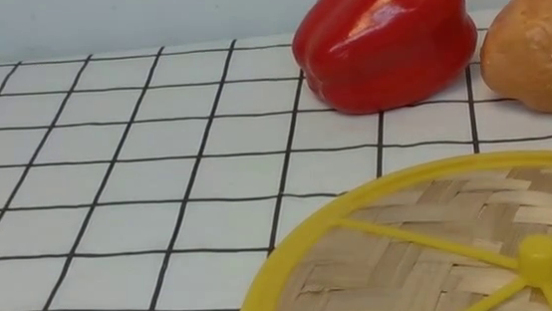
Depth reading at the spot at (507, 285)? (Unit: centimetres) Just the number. 30.3
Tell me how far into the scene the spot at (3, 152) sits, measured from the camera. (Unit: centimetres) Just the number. 49.3
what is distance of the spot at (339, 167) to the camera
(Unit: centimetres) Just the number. 44.1
